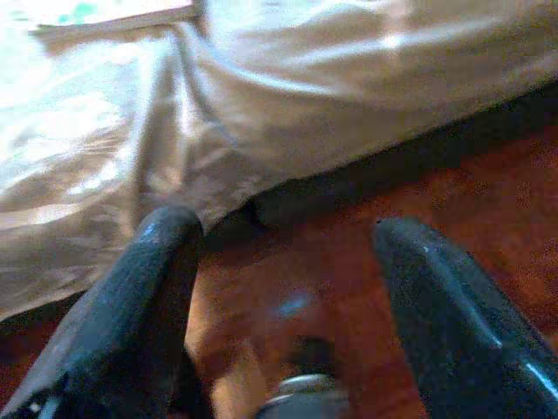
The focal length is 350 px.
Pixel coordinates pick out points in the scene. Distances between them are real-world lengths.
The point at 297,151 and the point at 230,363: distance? Best guess: 0.486 m.
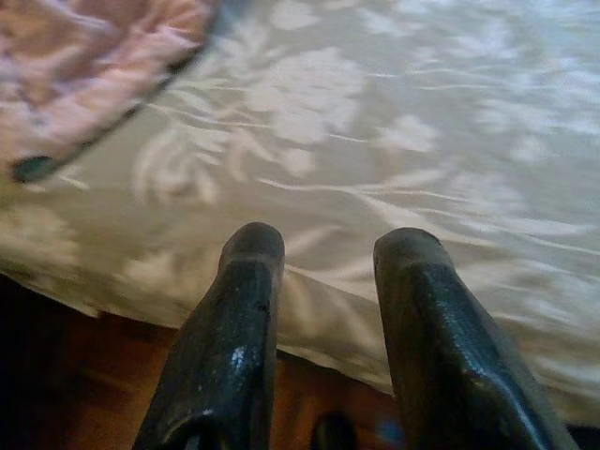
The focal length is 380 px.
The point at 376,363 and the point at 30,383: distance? Best guess: 0.774 m.
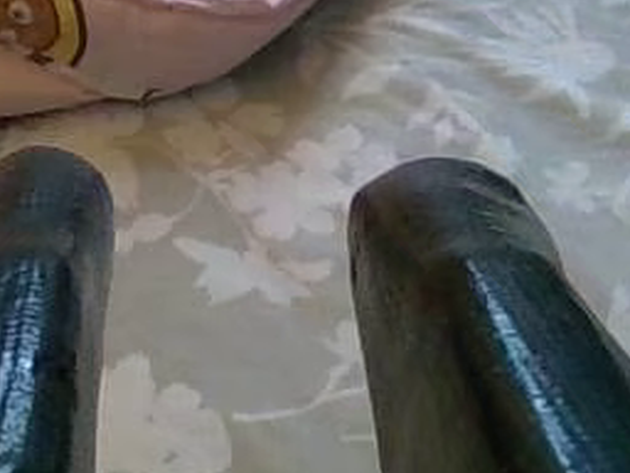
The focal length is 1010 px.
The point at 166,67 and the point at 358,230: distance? Best guess: 0.390 m.
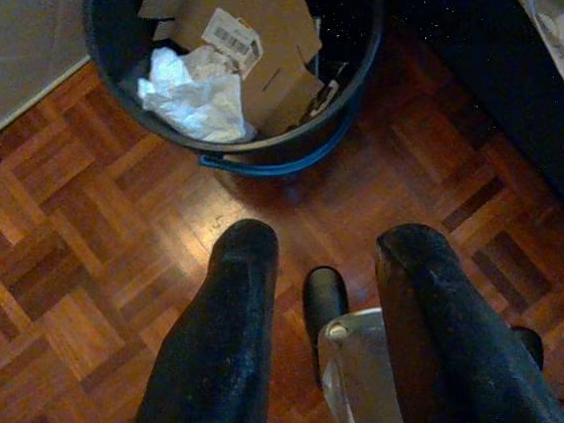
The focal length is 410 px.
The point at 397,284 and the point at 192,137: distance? Best guess: 0.361 m.
